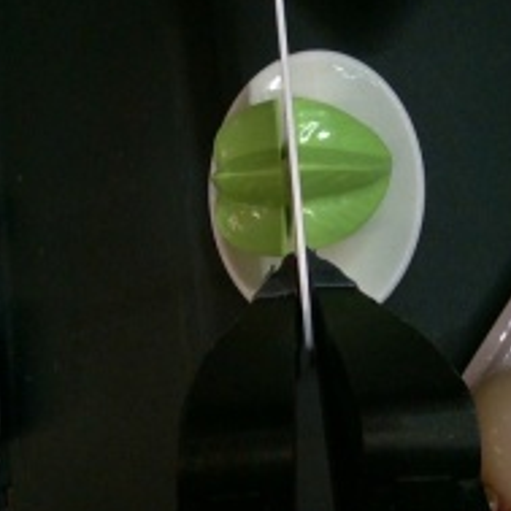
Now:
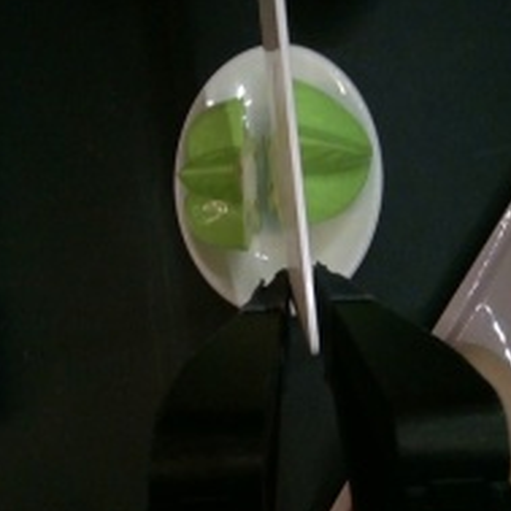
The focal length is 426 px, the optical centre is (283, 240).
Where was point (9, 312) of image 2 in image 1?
[40, 321]
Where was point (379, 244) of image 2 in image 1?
[420, 260]
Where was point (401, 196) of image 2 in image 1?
[443, 210]
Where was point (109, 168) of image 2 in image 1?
[141, 177]
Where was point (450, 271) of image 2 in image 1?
[494, 290]
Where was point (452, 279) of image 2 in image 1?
[497, 299]
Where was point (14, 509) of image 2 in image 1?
out of view
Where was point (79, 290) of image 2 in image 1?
[110, 301]
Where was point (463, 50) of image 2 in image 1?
[509, 57]
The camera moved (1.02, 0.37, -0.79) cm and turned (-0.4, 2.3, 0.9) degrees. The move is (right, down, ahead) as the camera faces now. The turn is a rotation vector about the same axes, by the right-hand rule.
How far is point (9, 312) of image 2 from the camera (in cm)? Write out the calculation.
Same point in image 1: (40, 321)
Lens distortion: small, but non-square pixels can throw off triangulation
Depth by eye ≈ 23.4 cm
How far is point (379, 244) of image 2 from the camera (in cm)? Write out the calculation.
Same point in image 1: (420, 260)
Lens distortion: small
With the camera's turn undone = (420, 260) rotated by (0.4, -2.3, -0.9) degrees = (402, 255)
Shift in x = 402 - 379 = 23 px
Pixels from centre = 402 - 283 = 119 px
Depth = (focal length × move right - pixels from centre × move ahead) / shift = (426 × 1.02 - 119 × (-0.79)) / 23 = (434.52 - (-94.01)) / 23 = 528.53 / 23 = 23.0 cm
